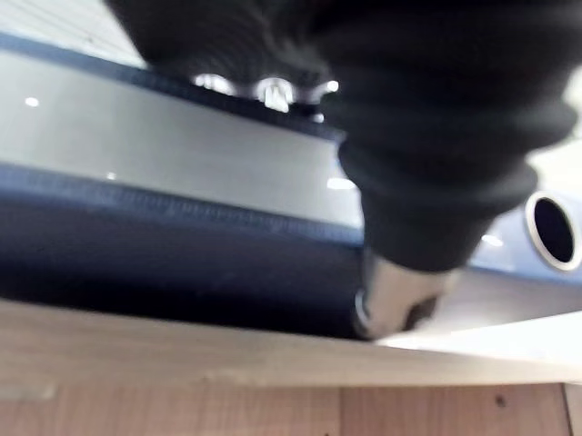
camera depth of the surface at (172, 62): 7.2 cm
distance camera to the surface at (217, 267): 6.3 cm
larger camera distance the surface at (146, 173) or the surface at (186, 101): the surface at (186, 101)
greater camera distance (the surface at (476, 372), the surface at (175, 204)): the surface at (476, 372)
